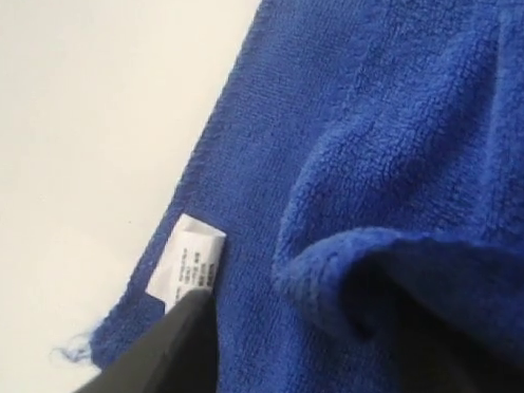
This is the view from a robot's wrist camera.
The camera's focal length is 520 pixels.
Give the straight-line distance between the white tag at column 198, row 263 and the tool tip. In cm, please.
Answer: 4.1 cm
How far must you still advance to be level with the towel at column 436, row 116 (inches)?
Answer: 0.6 in
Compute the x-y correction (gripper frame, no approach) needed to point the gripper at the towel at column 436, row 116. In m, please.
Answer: Right by 0.030 m, up by 0.046 m
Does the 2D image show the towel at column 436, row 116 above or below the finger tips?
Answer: Above
